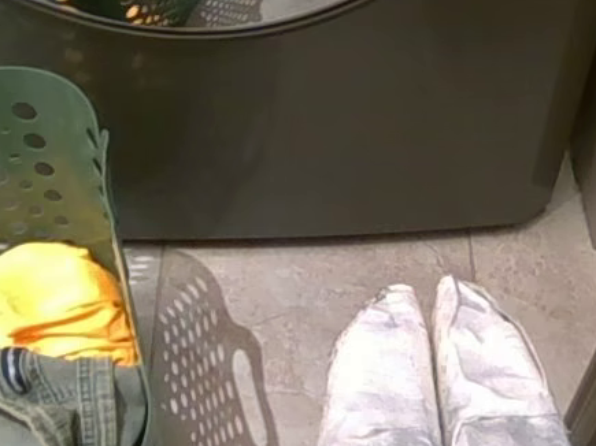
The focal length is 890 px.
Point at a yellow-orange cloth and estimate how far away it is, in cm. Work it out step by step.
Pixel: (55, 307)
Endpoints: (50, 355), (61, 242)
Size in the image = √((61 − 50)² + (355 − 242)²) = 114 px
Actual size ≈ 10.3 cm
Depth = focal length × actual size ÷ size in the image = 890 × 10.3 ÷ 114 = 80.4 cm
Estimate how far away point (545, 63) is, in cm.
75.8
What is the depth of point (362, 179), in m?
0.868
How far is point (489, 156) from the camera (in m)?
0.849
